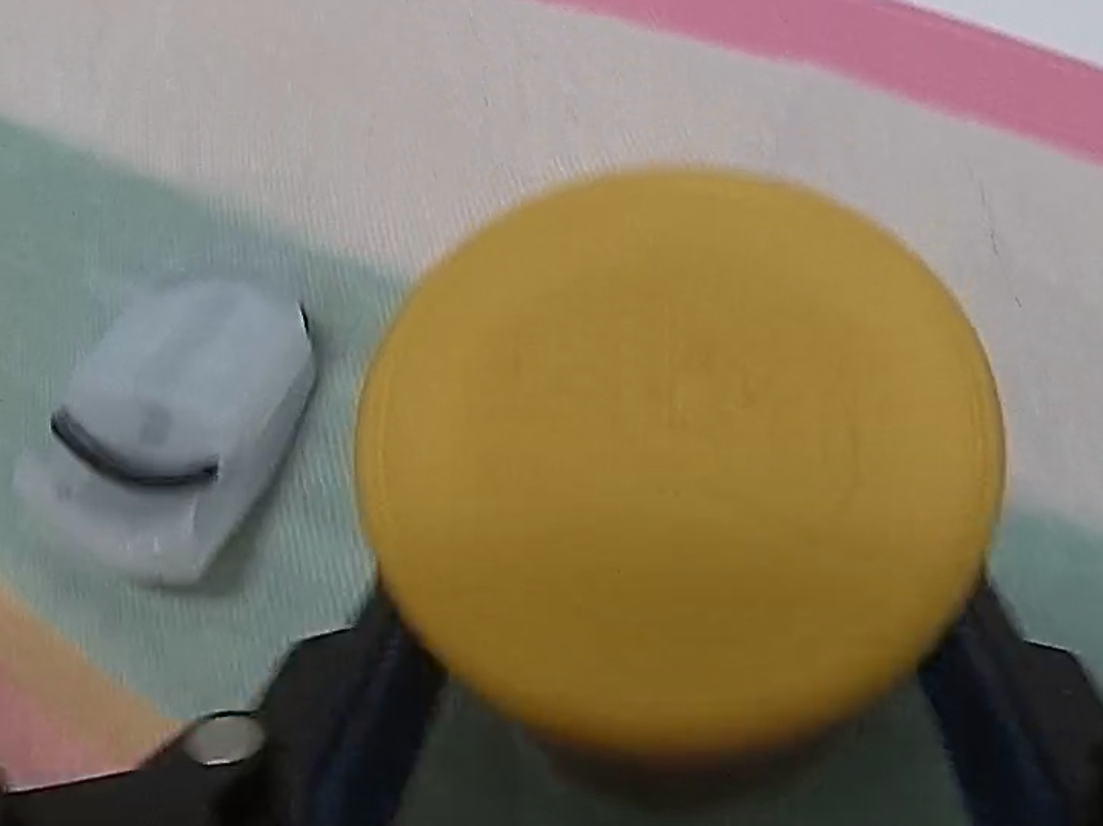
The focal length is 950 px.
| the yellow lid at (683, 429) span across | 5.6 cm. |
